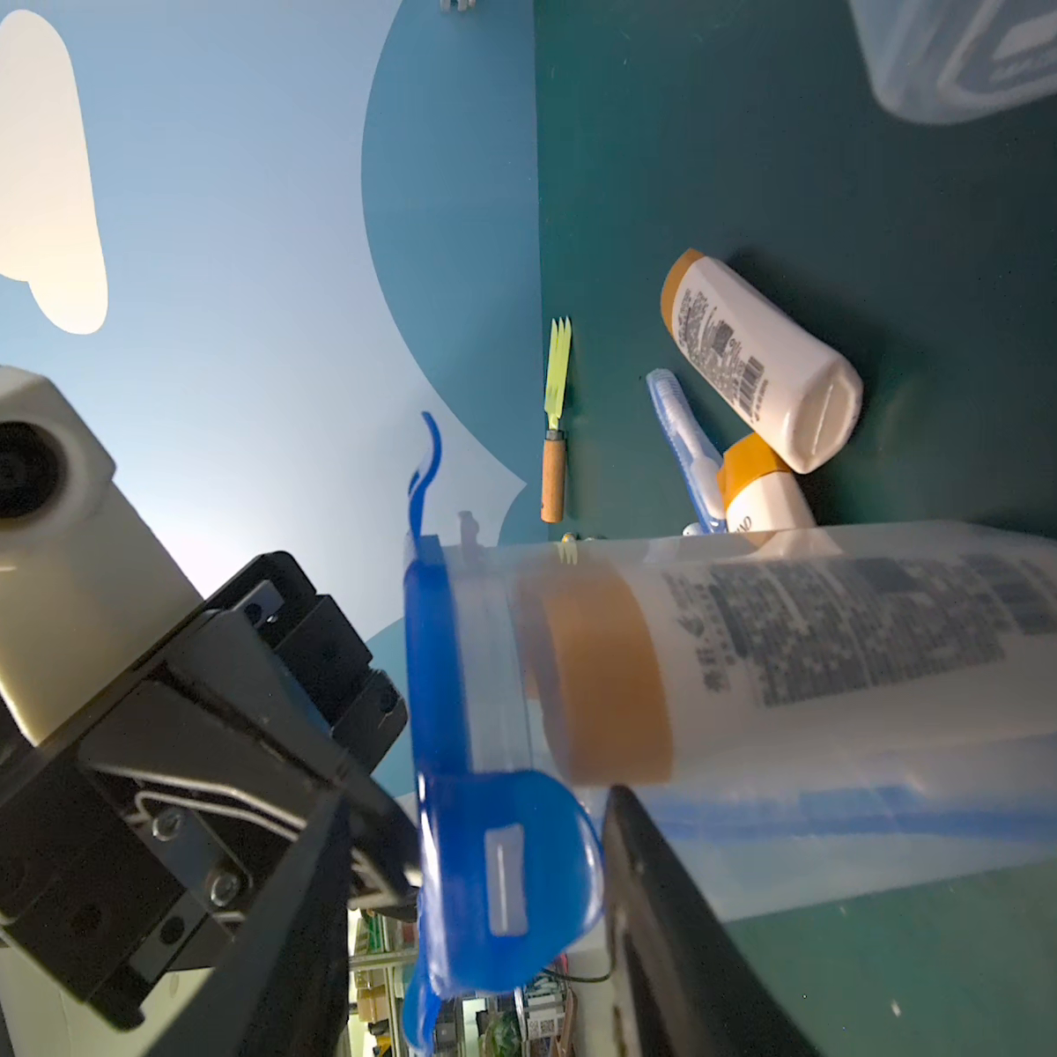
The white bottle located at (787, 383) is roughly 3.4 centimetres across.
Along the camera's viewing axis, the yellow cap located at (687, 258) is 25.8 centimetres out.
